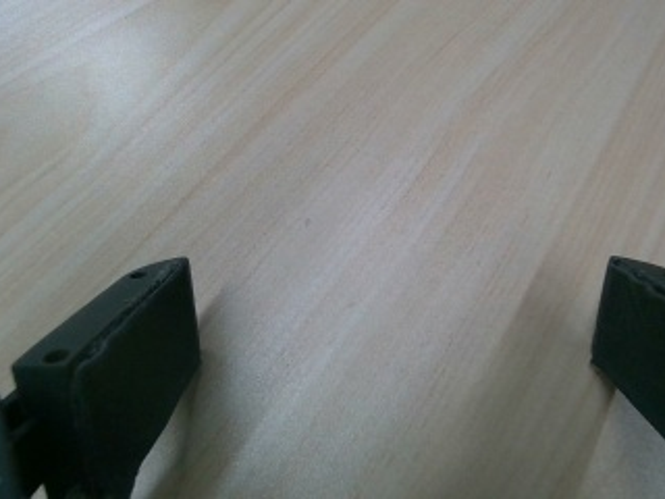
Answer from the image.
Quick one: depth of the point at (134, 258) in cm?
11.5 cm
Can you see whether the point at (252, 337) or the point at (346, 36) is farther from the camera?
the point at (346, 36)
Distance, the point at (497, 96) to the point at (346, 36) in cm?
5.4 cm
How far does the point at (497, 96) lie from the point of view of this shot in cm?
13.5 cm
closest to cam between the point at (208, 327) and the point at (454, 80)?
the point at (208, 327)
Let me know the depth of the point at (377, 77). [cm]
14.0 cm
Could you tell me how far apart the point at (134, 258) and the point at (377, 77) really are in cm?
8.8 cm
